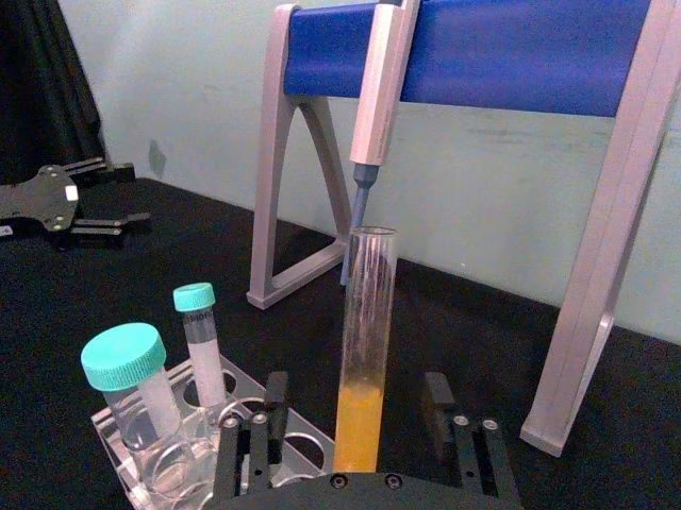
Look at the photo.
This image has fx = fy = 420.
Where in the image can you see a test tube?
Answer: (365,318)
